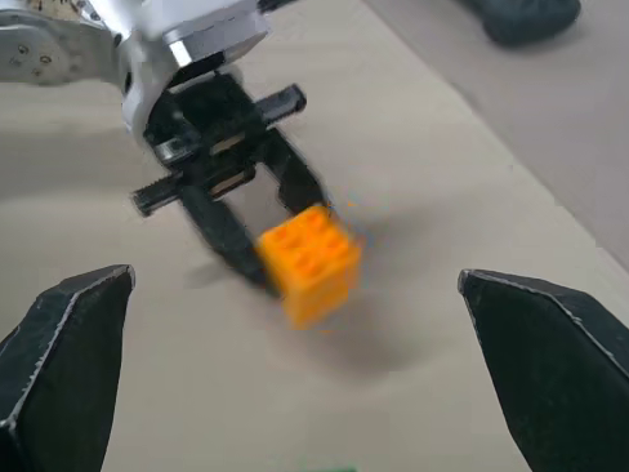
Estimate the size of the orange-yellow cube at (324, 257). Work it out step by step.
Physical size ≈ 3.8 cm
Edge pixels: (277, 284), (353, 242)
Size in the image = √((353 - 277)² + (284 - 242)²) = 87 px
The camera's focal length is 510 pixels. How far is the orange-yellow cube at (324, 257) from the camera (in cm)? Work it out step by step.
Depth = focal length × physical size / size in the image = 510 × 3.8 / 87 = 22.3 cm
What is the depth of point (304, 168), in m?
0.26
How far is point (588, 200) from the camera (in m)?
0.33
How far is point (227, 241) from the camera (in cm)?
22.4
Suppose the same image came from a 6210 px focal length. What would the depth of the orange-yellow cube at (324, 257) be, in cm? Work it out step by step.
Depth = focal length × physical size / size in the image = 6210 × 3.8 / 87 = 271.2 cm
